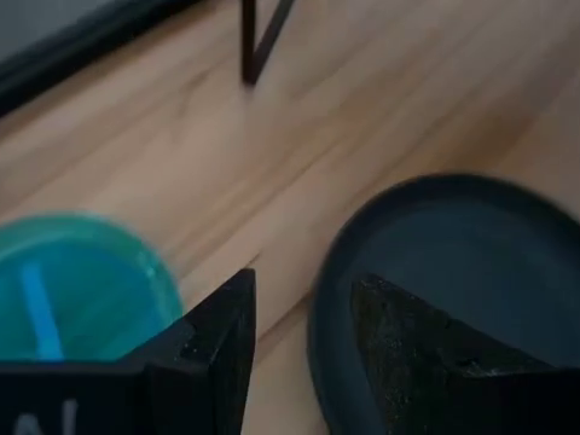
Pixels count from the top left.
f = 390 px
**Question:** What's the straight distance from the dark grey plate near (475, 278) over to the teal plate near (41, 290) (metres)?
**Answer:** 0.260

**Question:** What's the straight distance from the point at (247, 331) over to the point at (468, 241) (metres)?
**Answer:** 0.207

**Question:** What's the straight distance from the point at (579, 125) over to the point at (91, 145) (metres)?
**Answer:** 0.381

